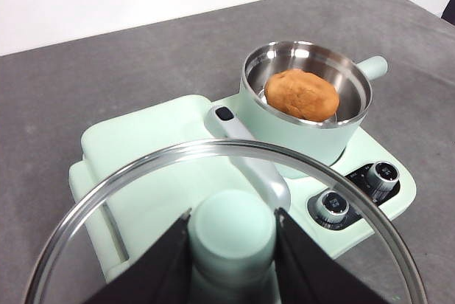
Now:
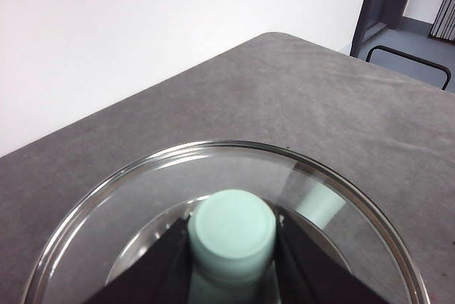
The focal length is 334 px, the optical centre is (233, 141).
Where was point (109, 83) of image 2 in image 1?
out of view
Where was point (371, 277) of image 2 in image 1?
[385, 138]
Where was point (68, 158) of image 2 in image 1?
[199, 31]
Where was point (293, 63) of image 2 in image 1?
[377, 7]
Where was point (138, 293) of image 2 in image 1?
on the gripper
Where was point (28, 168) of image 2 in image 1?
[175, 31]
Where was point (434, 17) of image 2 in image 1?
out of view
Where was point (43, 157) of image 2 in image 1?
[184, 27]
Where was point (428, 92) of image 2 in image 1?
out of view
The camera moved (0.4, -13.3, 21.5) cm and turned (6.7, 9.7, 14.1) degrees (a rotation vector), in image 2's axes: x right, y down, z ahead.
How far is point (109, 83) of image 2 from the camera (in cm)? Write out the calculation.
Same point in image 1: out of view, so can't triangulate
Estimated depth ≈ 56.3 cm
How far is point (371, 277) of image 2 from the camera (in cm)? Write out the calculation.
Same point in image 1: (385, 138)
Lens distortion: small
Without the rotation = (385, 138) rotated by (-6.7, -9.7, -14.1) degrees = (321, 148)
Disparity in y = 148 - 277 = -129 px
Pixels from centre = 148 - 141 = 7 px
Depth = (focal length × move down - pixels from centre × move ahead) / disparity = (334 × (-13.3) - 7 × 21.5) / (-129) = (-4442.2 - 150.5) / (-129) = -4592.7 / (-129) = 35.6 cm
